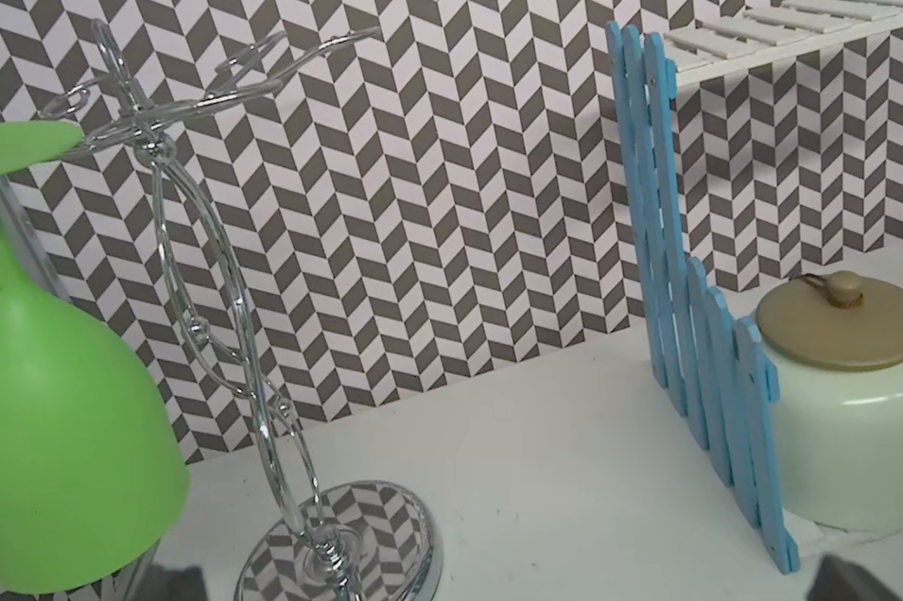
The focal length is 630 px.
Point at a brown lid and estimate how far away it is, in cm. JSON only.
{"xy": [841, 318], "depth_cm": 39.0}
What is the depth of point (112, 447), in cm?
27.6
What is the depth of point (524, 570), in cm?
43.1
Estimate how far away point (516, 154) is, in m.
0.589
